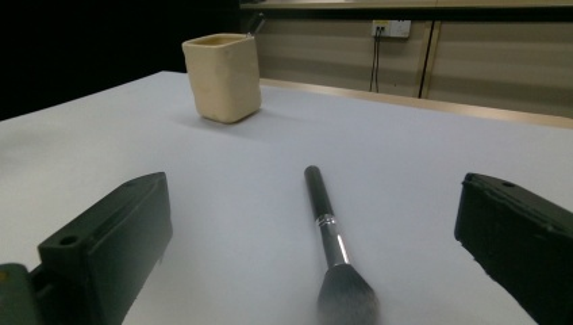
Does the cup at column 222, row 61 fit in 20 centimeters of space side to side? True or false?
true

